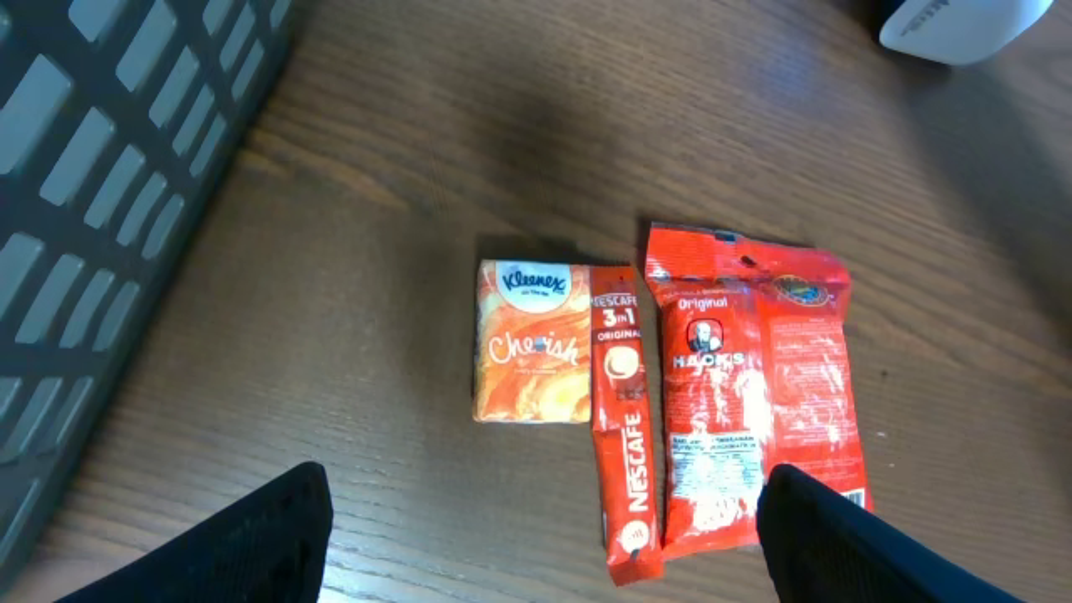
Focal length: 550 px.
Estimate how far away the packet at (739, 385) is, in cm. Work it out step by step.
Physical size ≈ 8.9 cm
Endpoints: (666, 391), (848, 378)
Apparent size = √((848 − 666)² + (391 − 378)²) = 182 px
Depth = focal length × physical size / apparent size = 550 × 8.9 / 182 = 26.9 cm
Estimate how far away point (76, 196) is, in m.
0.145
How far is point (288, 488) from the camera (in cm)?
8.5
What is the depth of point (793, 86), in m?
0.346
